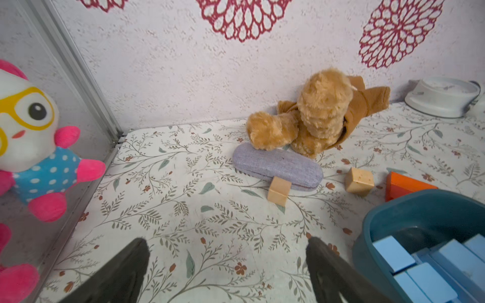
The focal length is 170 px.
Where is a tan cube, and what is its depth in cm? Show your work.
Pixel: (279, 190)
Edge pixels: (274, 203), (283, 179)
Span in the image = sqrt((283 - 274)**2 + (203 - 179)**2) = 26 px
Actual span ~ 3.9 cm
Depth = focal length * actual span / span in the image = 170 * 3.9 / 26 = 25.5 cm
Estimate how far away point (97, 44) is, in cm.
34.1
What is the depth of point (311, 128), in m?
0.260
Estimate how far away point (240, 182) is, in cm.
30.8
